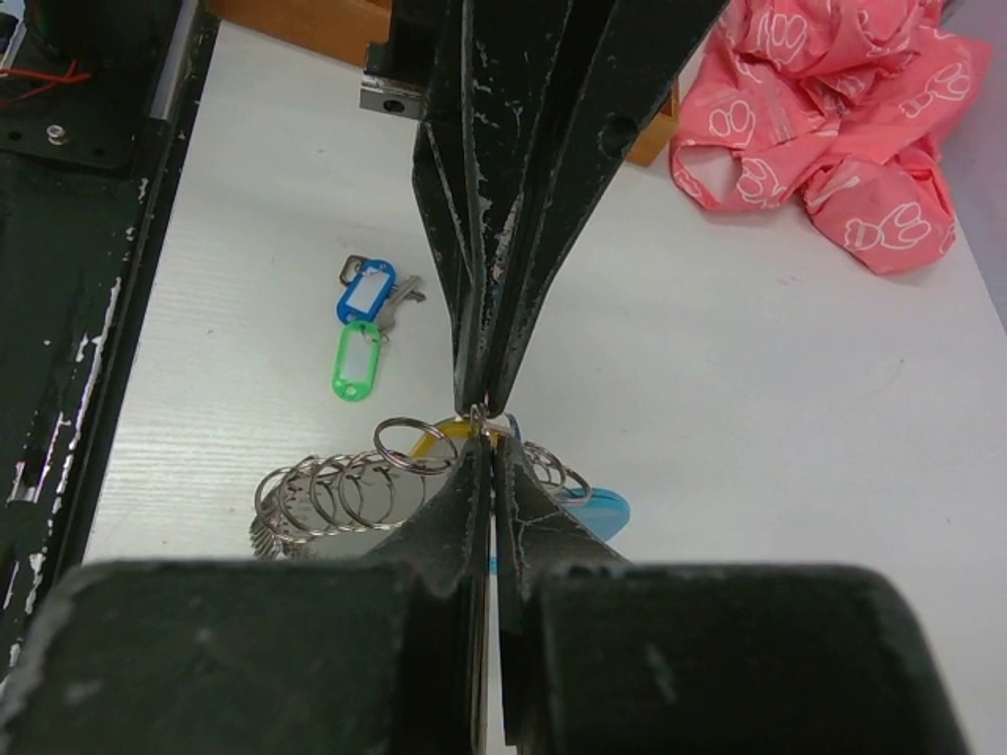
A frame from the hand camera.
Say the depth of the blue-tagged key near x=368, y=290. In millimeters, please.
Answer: About 363 millimetres.
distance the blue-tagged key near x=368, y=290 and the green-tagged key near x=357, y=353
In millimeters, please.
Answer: About 41 millimetres.
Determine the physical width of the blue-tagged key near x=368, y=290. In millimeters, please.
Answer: About 23 millimetres.
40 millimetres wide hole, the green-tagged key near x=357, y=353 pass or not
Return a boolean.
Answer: True
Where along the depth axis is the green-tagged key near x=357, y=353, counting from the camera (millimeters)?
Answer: About 347 millimetres.
